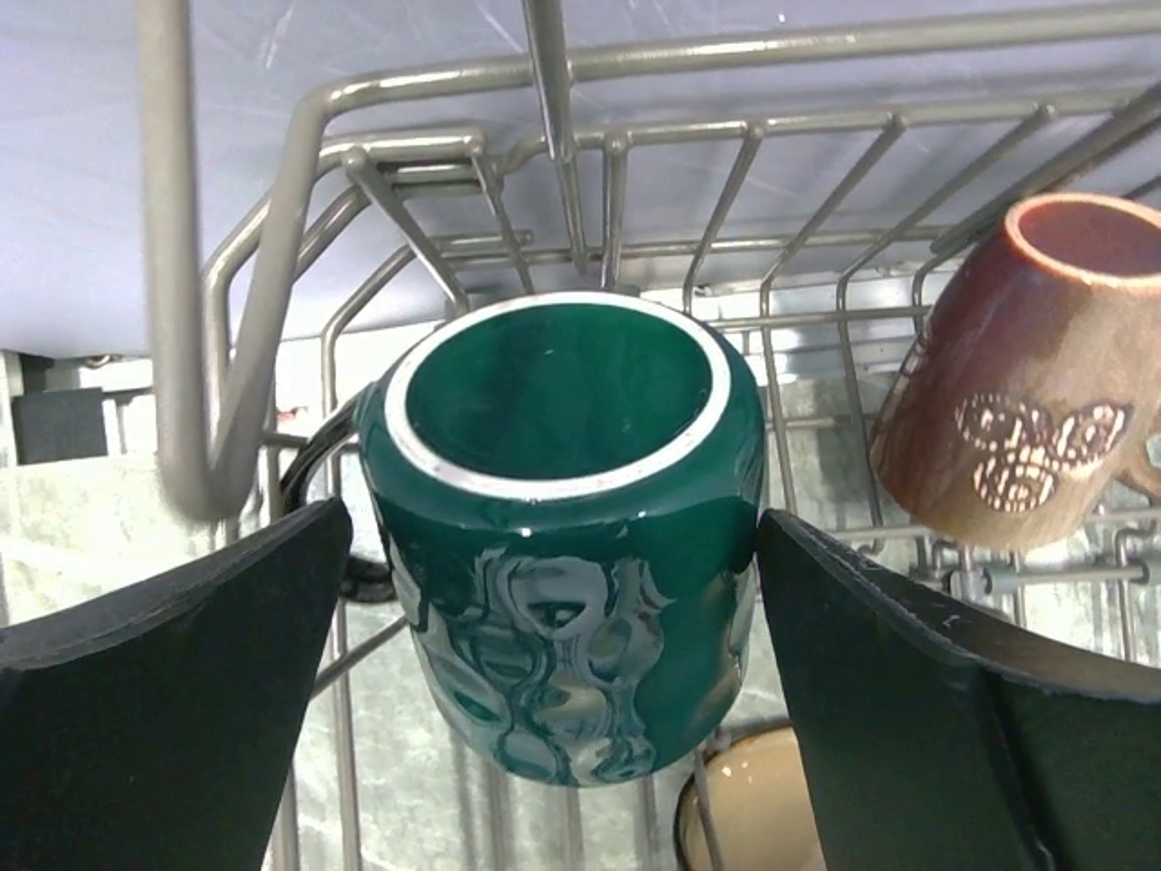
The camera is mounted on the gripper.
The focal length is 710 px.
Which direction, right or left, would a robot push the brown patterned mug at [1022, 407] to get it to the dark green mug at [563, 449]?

left

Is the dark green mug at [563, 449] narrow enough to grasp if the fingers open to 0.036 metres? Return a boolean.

false

